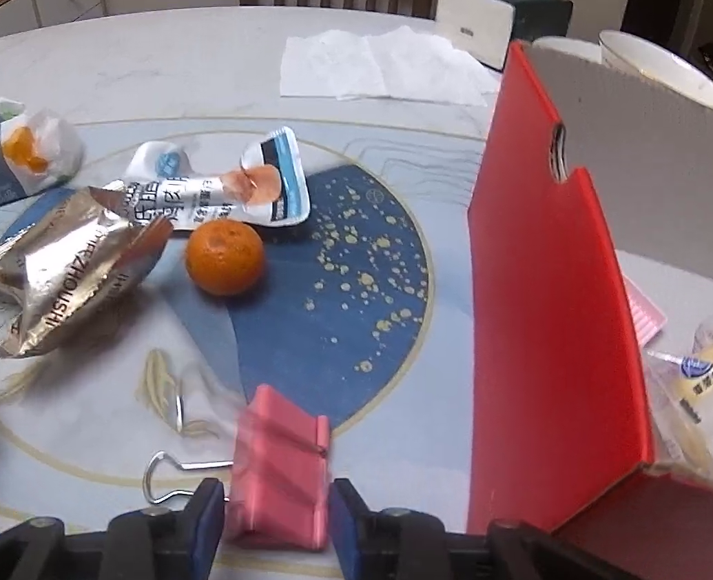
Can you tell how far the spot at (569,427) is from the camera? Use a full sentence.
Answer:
The camera is separated from the spot at (569,427) by 108 mm.
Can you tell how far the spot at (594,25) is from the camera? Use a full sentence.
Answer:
The camera is separated from the spot at (594,25) by 1074 mm.
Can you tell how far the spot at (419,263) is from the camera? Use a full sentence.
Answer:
The camera is separated from the spot at (419,263) by 260 mm.
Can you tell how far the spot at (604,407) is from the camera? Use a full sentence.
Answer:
The camera is separated from the spot at (604,407) by 93 mm.
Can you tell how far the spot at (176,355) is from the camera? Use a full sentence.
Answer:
The camera is separated from the spot at (176,355) by 208 mm.
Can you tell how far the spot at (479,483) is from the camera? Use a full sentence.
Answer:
The camera is separated from the spot at (479,483) by 170 mm.
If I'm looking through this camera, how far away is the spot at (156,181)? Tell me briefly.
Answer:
The spot at (156,181) is at a depth of 265 mm.
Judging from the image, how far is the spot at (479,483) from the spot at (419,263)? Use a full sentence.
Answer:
A straight line from the spot at (479,483) to the spot at (419,263) would be 122 mm long.
